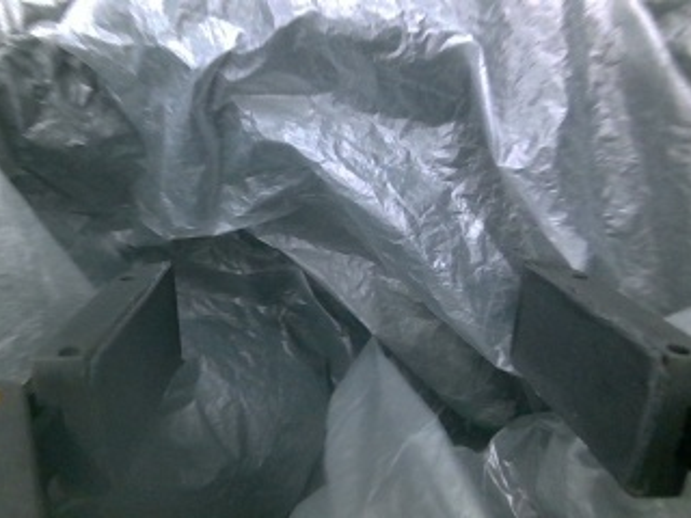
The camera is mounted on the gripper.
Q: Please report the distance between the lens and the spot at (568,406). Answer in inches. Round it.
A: 3 inches
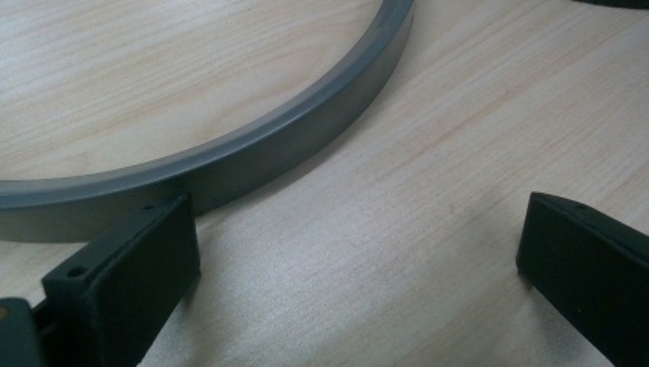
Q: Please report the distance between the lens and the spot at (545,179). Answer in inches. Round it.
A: 4 inches
